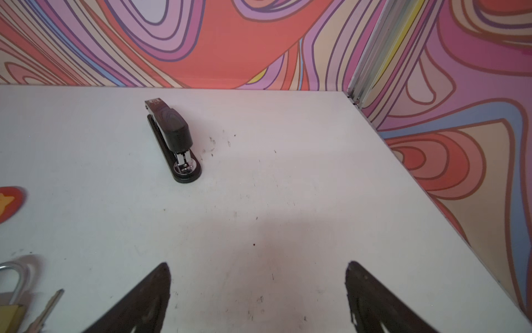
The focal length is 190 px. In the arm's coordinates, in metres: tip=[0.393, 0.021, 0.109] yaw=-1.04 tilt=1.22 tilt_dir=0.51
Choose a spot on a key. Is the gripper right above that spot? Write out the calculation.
Key: at (43, 317)
Spot straight below the gripper: (245, 307)
Gap right in the picture ≈ -0.165 m
Gap up in the picture ≈ -0.008 m
Picture right, in the arm's axes = (cos(yaw), sin(yaw)) = (cos(-1.04), sin(-1.04)) = (0.506, -0.862)
Picture up, in the arm's axes = (-sin(yaw), cos(yaw)) = (0.862, 0.506)
Move = gap right · picture right + gap up · picture up = -0.165 · (0.506, -0.862) + (-0.008) · (0.862, 0.506) = (-0.090, 0.138) m
Goal = tip + move = (0.393, 0.021) + (-0.090, 0.138) = (0.303, 0.159) m
Distance to move = √((-0.090)² + 0.138²) = 0.165 m
Lined up (within 0.02 m)? 0.165 ≥ 0.02, so no
